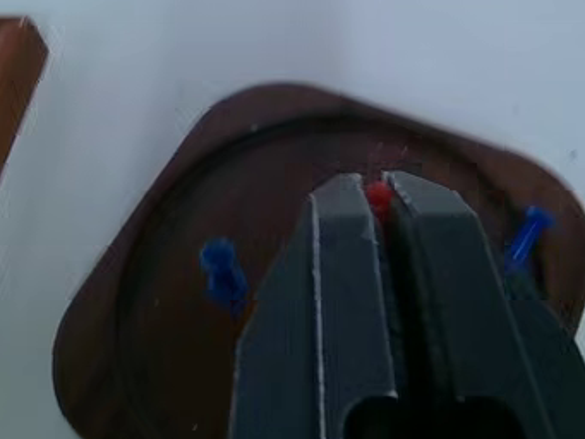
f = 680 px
Based on this photo, what's the distance between the spot at (90, 417) and the tray at (131, 352)? (Unit: cm) Number only.
1.4
Give the 3D distance separating the spot at (79, 156) and the spot at (318, 324). (Unit: cm) Number only.
11.7
depth of the tray at (131, 352)
(Unit: cm) Number only.
13.4
For this image, is the spot at (79, 156) less than 40 centimetres away from the camera?
yes
farther from camera: the spot at (40, 177) or the spot at (318, 324)?
spot at (40, 177)
Looking at this photo, is the spot at (90, 417) farther from the camera than the spot at (62, 194)?
no
From where this photo was taken, how far away is the spot at (16, 237)? (Unit: cm) Number only.
15.6
